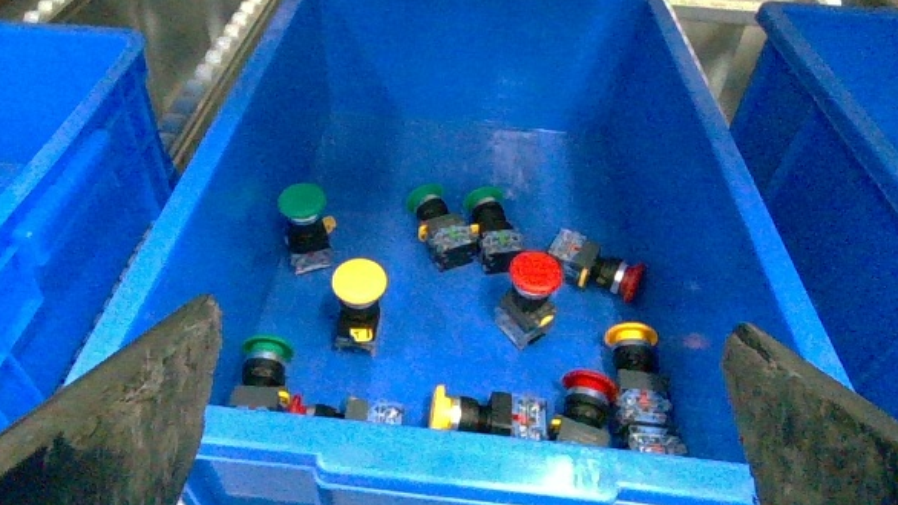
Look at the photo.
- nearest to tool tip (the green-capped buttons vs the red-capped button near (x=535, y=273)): the red-capped button
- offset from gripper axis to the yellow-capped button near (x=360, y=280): 4.7 centimetres to the left and 21.3 centimetres down
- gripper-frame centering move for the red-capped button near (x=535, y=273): 8.2 centimetres to the right and 21.0 centimetres down
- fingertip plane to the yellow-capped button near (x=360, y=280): 28.2 centimetres
